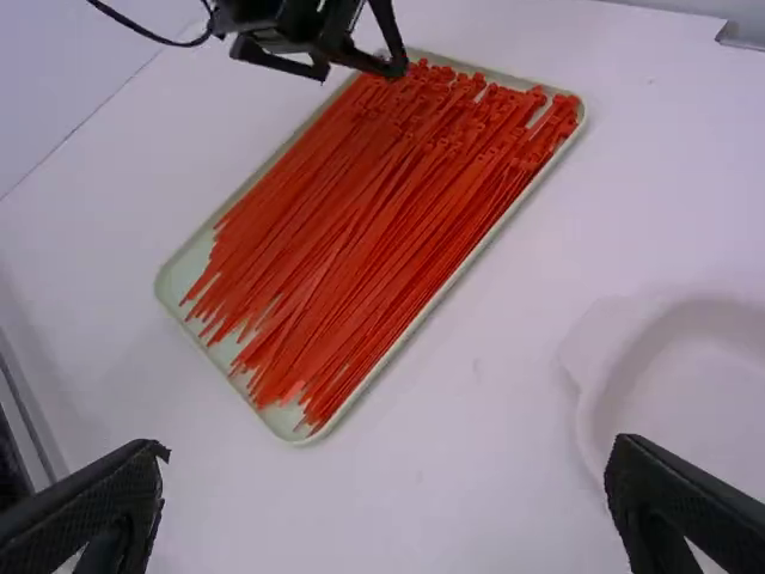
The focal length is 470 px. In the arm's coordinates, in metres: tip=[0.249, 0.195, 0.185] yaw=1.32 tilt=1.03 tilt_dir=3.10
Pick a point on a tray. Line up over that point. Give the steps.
Tray: at (179, 274)
Going straight down, the gripper lands at: (510, 534)
Error right in the picture ≈ -0.287 m
Error up in the picture ≈ 0.235 m
Picture right, in the arm's axes = (cos(yaw), sin(yaw)) = (cos(1.32), sin(1.32)) = (0.248, 0.969)
Picture up, in the arm's axes = (-sin(yaw), cos(yaw)) = (-0.969, 0.248)
Move = error right * picture right + error up * picture up = -0.287 * (0.248, 0.969) + 0.235 * (-0.969, 0.248) = (-0.299, -0.220) m
Goal = tip + move = (0.249, 0.195) + (-0.299, -0.220) = (-0.050, -0.025) m
Length of the move = sqrt((-0.299)^2 + (-0.220)^2) = 0.371 m
Lined up before the move (within 0.02 m)? 0.371 >= 0.02, so no
